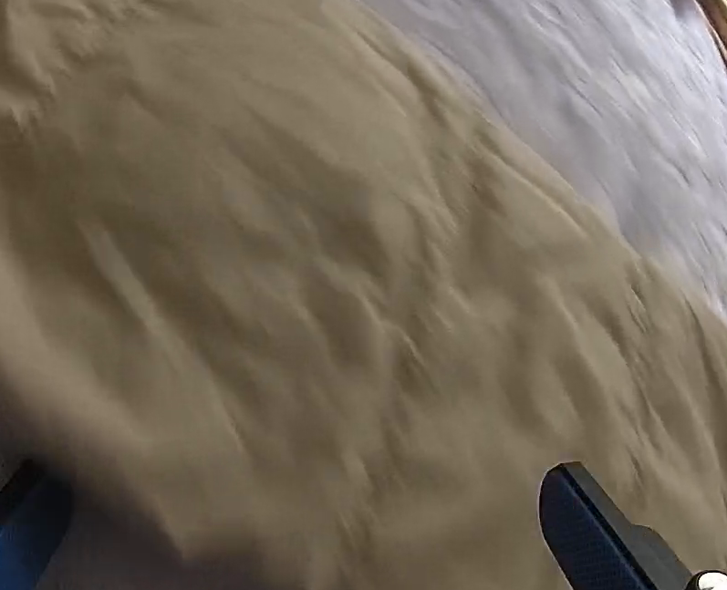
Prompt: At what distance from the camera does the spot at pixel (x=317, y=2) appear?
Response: about 5.8 inches

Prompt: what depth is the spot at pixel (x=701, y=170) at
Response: about 13.1 inches

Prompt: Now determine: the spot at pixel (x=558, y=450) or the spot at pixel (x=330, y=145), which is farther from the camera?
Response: the spot at pixel (x=558, y=450)

